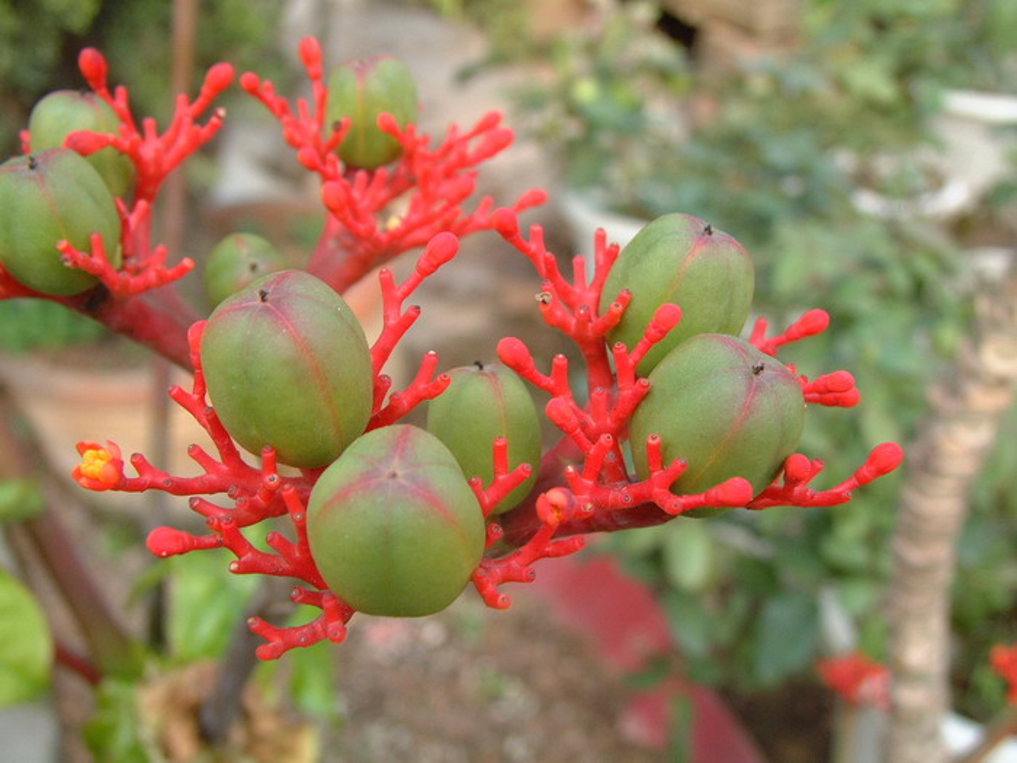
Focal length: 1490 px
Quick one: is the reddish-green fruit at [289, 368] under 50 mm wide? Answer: Yes
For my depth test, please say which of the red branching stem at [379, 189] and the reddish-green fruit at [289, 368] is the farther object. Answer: red branching stem
